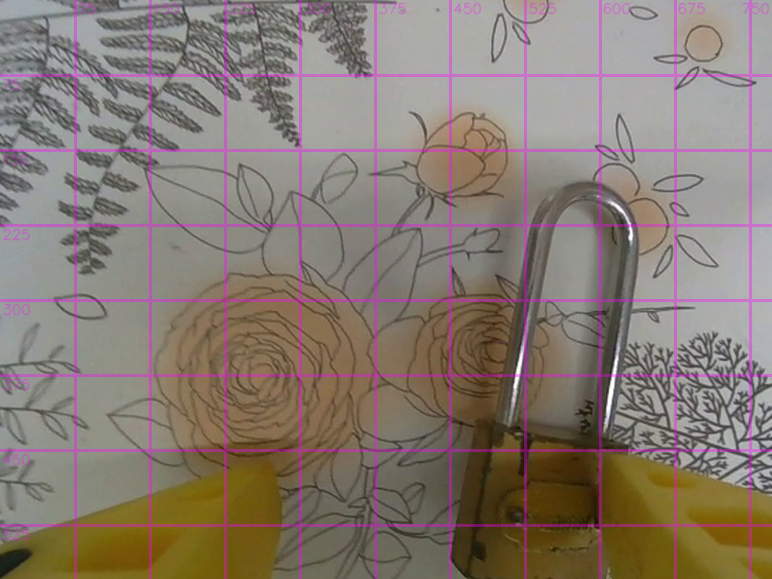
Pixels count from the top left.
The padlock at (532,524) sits 1.7 centimetres from the gripper's fingertips.
